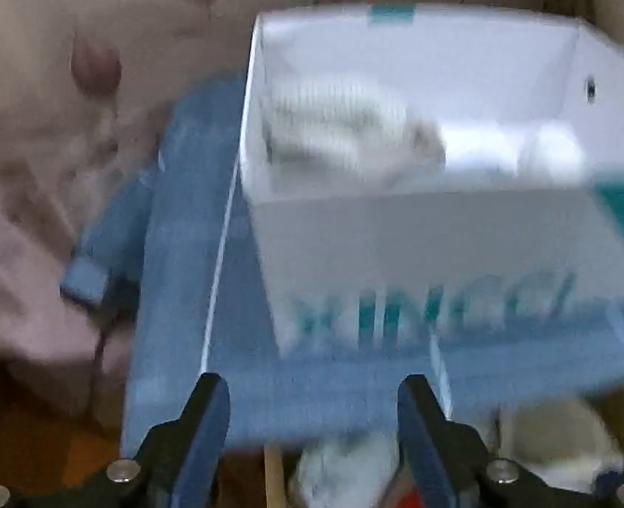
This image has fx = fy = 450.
white shoe box (x, y): [466, 226]
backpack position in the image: No backpack visible
